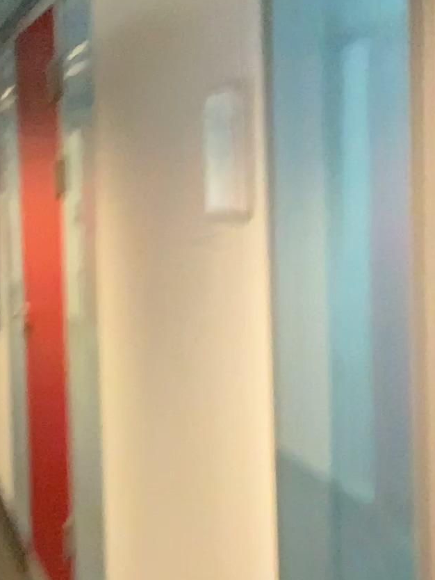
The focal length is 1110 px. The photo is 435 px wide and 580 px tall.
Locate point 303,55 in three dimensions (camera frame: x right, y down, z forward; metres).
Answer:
(0.13, -0.35, 1.67)

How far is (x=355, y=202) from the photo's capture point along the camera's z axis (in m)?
1.67

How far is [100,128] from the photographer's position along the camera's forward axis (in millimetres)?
2863

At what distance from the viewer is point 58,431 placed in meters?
3.80

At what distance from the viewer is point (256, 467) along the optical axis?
180 cm

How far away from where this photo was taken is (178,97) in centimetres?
213

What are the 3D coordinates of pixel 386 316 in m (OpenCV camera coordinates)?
(0.26, 0.04, 1.72)

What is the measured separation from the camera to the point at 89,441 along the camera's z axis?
318cm

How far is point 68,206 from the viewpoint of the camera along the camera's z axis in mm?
3396

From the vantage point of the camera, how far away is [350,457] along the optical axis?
1.72 metres

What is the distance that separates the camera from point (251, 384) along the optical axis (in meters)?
1.80

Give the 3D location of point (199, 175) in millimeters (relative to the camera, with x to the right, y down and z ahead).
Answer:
(-33, -207, 2004)
